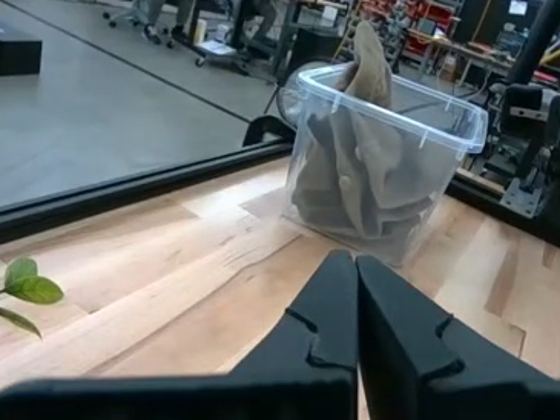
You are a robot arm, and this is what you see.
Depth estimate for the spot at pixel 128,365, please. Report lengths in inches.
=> About 12.5 inches.
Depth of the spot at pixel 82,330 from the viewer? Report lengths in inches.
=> The camera is 13.1 inches from the spot at pixel 82,330.
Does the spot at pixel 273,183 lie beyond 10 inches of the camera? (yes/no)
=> Yes.
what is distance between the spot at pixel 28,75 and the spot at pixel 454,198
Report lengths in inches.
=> Looks like 100.1 inches.
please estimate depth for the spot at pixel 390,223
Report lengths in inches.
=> 19.9 inches or so.
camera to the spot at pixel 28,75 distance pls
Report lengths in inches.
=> 102.8 inches.
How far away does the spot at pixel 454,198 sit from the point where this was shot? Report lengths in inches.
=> Its depth is about 28.0 inches.
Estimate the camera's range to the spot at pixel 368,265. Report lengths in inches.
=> 3.9 inches or so.
